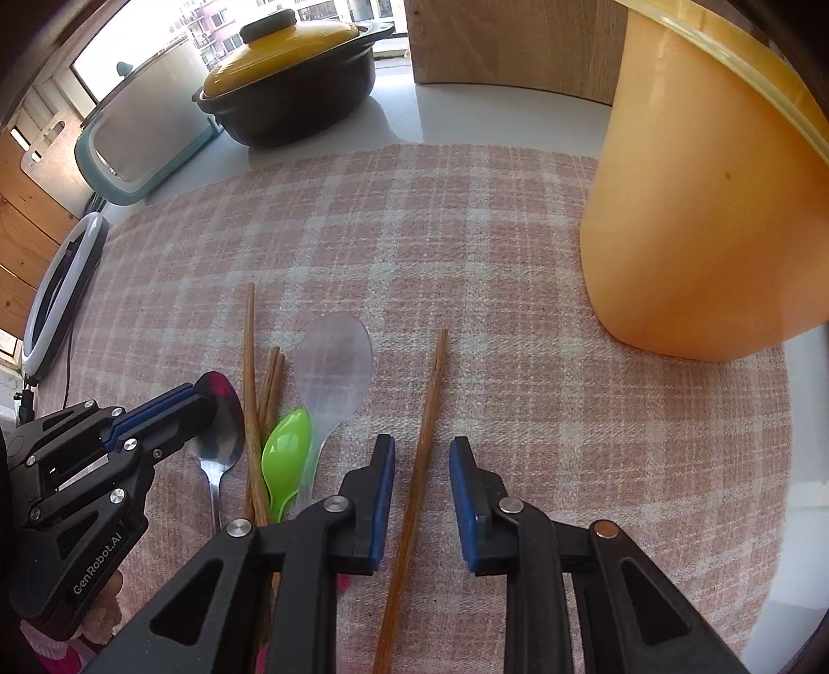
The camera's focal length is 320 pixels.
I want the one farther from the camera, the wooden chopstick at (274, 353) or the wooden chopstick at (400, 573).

wooden chopstick at (274, 353)

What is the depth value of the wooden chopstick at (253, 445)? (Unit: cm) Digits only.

12.8

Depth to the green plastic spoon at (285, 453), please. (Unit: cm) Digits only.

12.8

